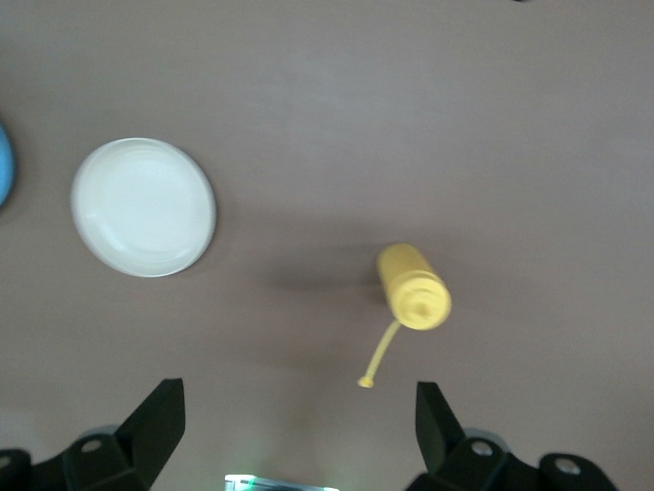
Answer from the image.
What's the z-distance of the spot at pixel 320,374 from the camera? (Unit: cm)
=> 64.1 cm or so.
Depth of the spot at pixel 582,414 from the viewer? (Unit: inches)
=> 25.4 in from the camera.
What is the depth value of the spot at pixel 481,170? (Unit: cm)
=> 56.0 cm or so.
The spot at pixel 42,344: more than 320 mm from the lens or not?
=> yep
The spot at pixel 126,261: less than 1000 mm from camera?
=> yep
